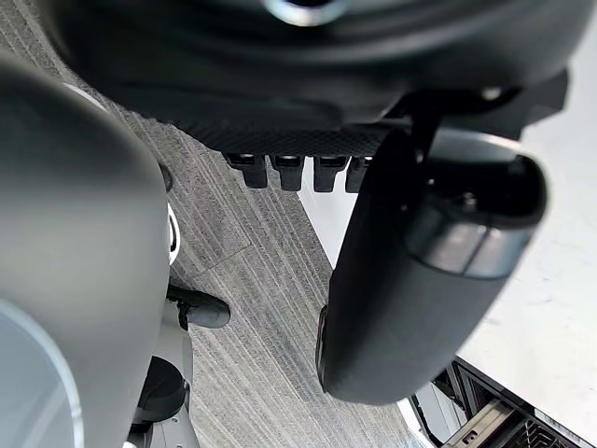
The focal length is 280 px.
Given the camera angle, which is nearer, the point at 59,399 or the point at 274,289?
the point at 59,399

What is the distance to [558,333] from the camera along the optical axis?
223mm

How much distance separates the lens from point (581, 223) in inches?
6.43

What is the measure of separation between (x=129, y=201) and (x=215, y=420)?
76.6cm

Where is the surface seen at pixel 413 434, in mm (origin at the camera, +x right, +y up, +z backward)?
(331, -653, -926)

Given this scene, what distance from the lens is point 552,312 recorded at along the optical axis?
21.6cm

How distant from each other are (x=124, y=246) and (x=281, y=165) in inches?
3.05

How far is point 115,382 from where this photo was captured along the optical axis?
0.110m

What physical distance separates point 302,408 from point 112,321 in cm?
82.4

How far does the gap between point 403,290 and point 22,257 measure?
0.340 feet

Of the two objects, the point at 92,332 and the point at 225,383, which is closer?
the point at 92,332

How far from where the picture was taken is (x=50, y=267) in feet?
0.273

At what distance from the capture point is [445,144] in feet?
0.147

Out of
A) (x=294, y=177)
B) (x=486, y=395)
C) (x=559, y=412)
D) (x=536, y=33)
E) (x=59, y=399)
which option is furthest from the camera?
(x=486, y=395)

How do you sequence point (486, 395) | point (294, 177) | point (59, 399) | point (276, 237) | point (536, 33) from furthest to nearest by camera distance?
point (276, 237) > point (486, 395) > point (294, 177) > point (59, 399) > point (536, 33)

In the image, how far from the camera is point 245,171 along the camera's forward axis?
13.3cm

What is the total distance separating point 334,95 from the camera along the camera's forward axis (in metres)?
0.050

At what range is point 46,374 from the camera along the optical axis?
0.082 m

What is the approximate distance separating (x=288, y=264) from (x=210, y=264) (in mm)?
179

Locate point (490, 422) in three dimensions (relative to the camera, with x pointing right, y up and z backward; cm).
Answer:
(22.2, -23.2, -35.0)

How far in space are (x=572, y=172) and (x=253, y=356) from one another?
2.288 ft

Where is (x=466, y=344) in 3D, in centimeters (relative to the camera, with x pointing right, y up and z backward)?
(19.8, -13.7, -36.1)

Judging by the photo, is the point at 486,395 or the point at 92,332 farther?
the point at 486,395
